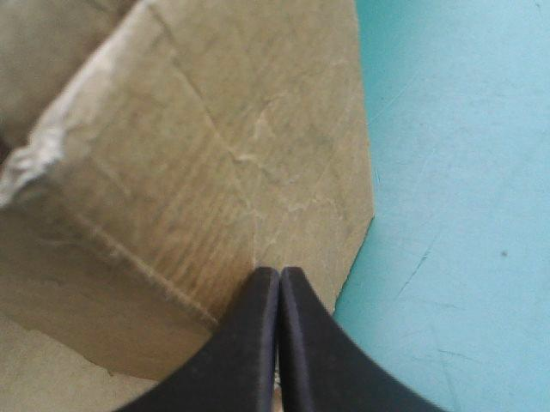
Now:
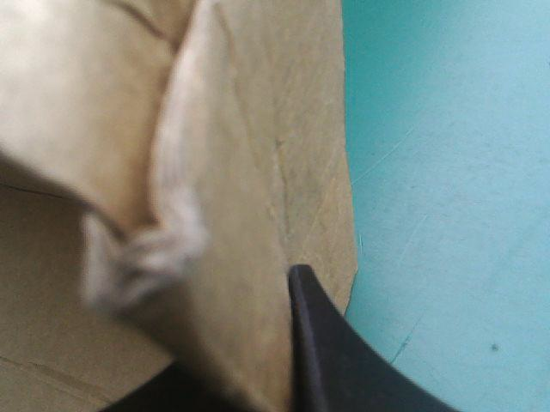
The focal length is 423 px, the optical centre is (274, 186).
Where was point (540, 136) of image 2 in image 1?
[534, 72]
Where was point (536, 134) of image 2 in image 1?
[530, 70]
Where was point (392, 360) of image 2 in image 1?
[413, 272]
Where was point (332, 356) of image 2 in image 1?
on the gripper
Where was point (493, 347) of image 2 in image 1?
[502, 253]
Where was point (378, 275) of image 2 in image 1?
[395, 203]
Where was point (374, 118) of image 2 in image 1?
[381, 67]
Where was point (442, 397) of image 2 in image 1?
[459, 298]
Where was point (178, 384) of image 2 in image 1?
on the gripper
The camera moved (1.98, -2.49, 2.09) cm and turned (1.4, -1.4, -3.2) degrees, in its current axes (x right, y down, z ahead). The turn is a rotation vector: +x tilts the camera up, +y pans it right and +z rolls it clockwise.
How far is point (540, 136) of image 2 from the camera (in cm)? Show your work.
In image 1: (534, 72)
Lens distortion: small
Without the rotation = (534, 72) rotated by (-1.4, 1.4, 3.2) degrees = (553, 96)
Shift in y = 96 - 136 = -40 px
Pixels from centre = 96 - 186 = -90 px
Depth = (focal length * move down - pixels from centre * move ahead) / shift = (423 * (-2.49) - (-90) * 2.09) / (-40) = (-1053.27 - (-188.1)) / (-40) = -865.17 / (-40) = 21.6 cm
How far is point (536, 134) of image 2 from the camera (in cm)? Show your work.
In image 1: (530, 70)
Lens distortion: small
Without the rotation = (530, 70) rotated by (-1.4, 1.4, 3.2) degrees = (549, 94)
Shift in y = 94 - 134 = -40 px
Pixels from centre = 94 - 186 = -92 px
Depth = (focal length * move down - pixels from centre * move ahead) / shift = (423 * (-2.49) - (-92) * 2.09) / (-40) = (-1053.27 - (-192.28)) / (-40) = -860.99 / (-40) = 21.5 cm
